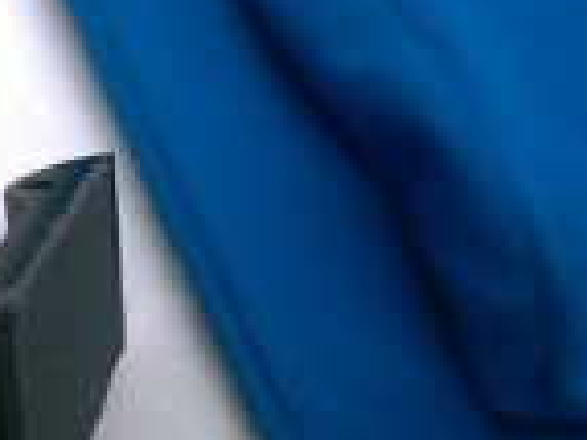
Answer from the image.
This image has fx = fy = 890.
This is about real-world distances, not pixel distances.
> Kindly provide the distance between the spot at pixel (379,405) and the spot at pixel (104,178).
about 1.5 inches
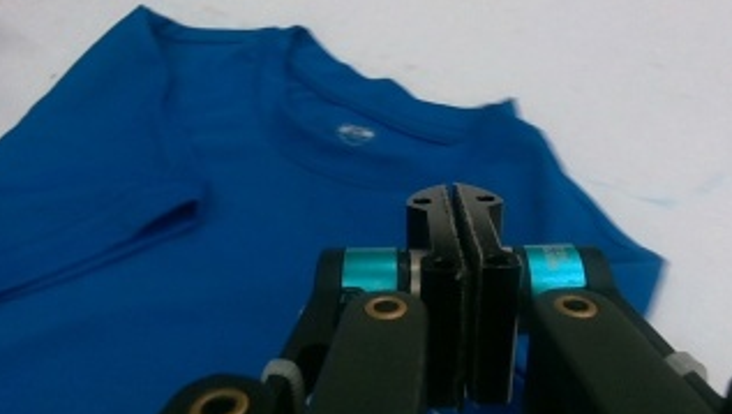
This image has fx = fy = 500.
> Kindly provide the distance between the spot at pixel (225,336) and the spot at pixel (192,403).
about 5.3 inches
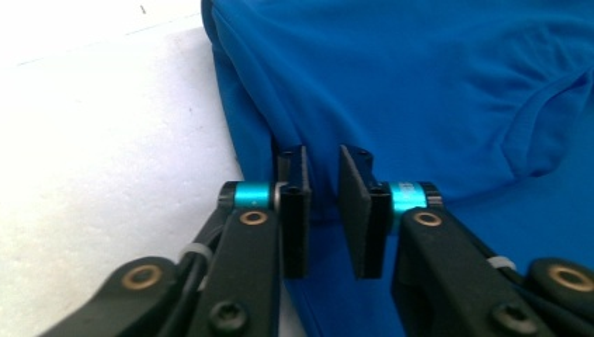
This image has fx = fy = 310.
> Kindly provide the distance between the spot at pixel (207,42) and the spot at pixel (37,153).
about 3.1 inches
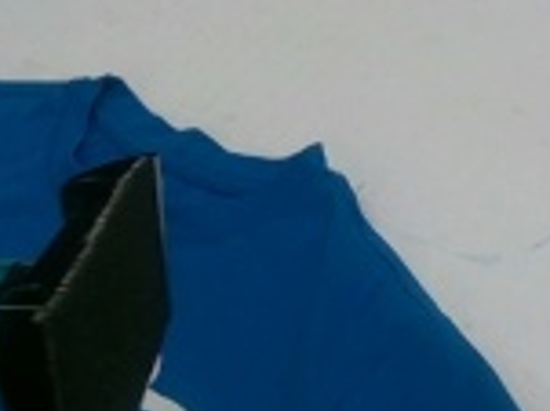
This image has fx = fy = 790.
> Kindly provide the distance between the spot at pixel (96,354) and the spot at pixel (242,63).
about 12.2 inches
